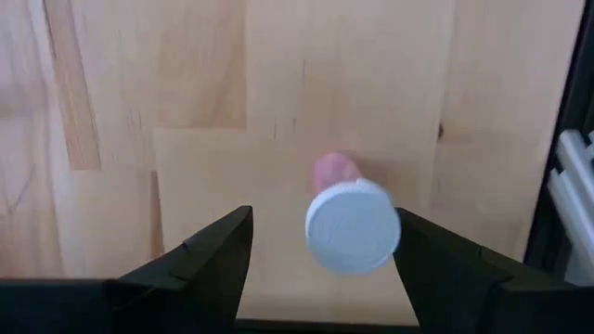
how much to nudge the hand left or right for the white cap
Roughly is fine. Tell me briefly.

Maybe 5 mm to the right.

